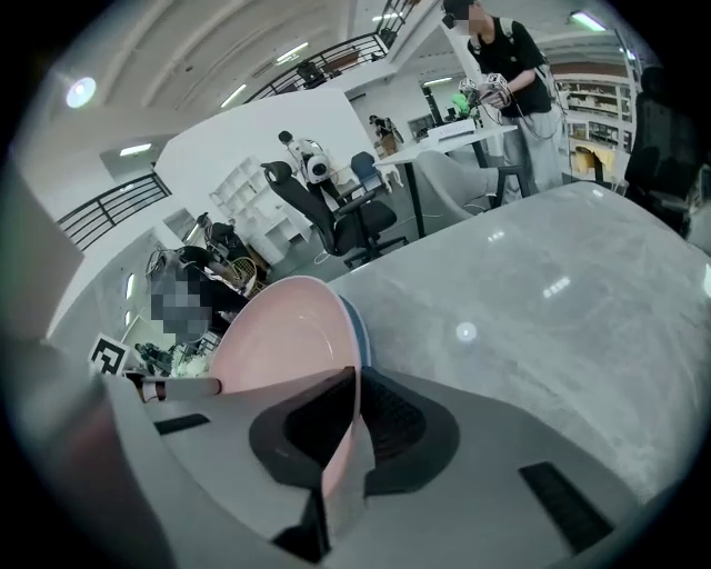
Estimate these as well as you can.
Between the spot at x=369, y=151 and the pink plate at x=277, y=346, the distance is 3.44 m.
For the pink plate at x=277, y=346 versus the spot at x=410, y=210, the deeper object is the spot at x=410, y=210.
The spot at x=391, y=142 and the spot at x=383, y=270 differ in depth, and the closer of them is the spot at x=383, y=270.
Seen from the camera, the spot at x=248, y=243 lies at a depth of 2.84 m.
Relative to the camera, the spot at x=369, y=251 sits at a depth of 1.40 m.
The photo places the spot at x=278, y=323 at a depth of 0.20 m.
